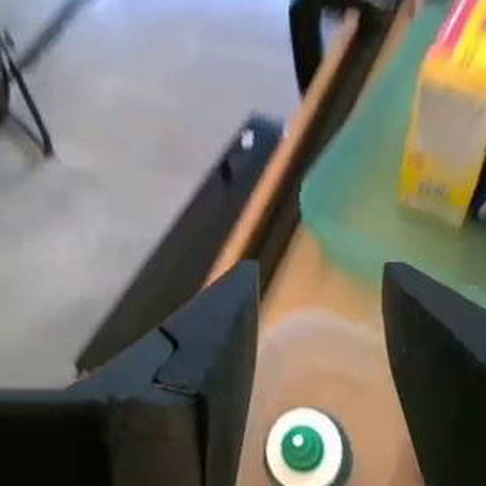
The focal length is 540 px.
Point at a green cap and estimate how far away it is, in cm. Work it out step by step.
Pixel: (303, 443)
Opposite edges: (281, 449), (323, 449)
Span in the image = 323 - 281 = 42 px
Physical span: about 1.5 cm
Depth = focal length * physical span / span in the image = 540 * 1.5 / 42 = 19.3 cm
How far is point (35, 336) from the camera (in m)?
1.216
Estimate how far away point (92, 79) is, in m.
1.646
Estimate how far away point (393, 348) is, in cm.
9.7
